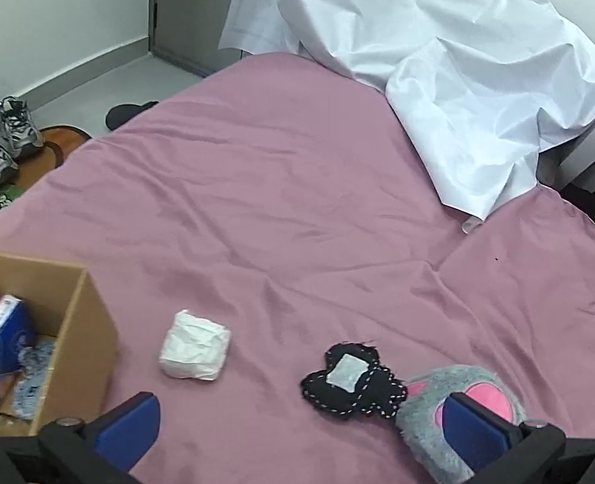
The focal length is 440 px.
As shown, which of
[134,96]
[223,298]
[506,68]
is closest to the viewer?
[223,298]

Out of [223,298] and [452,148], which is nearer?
[223,298]

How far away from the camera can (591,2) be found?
0.655m

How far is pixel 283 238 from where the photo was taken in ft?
1.267

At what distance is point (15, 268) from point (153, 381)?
0.404ft

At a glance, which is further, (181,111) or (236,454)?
(181,111)

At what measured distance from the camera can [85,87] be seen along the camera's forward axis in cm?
132.1

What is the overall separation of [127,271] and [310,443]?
195 millimetres

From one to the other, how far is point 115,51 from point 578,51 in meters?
1.416

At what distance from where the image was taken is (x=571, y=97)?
0.538m

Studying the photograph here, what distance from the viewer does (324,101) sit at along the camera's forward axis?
54.5cm

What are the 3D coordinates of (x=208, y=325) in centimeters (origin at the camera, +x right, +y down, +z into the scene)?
(-6.1, 5.5, 29.0)

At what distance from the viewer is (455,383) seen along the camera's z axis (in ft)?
0.805

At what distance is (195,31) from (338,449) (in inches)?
56.72

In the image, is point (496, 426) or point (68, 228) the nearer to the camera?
point (496, 426)

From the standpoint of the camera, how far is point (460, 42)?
2.014 ft

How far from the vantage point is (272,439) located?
0.269m

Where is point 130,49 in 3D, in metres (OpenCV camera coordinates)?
(-0.606, -0.719, 1.435)

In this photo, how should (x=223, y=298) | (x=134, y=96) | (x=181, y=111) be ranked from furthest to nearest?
1. (x=134, y=96)
2. (x=181, y=111)
3. (x=223, y=298)

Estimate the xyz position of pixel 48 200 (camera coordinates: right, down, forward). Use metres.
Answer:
(-0.237, -0.045, 0.373)

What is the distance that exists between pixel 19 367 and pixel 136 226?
15.9 centimetres

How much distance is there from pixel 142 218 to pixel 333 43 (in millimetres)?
387

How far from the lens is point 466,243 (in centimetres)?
40.6
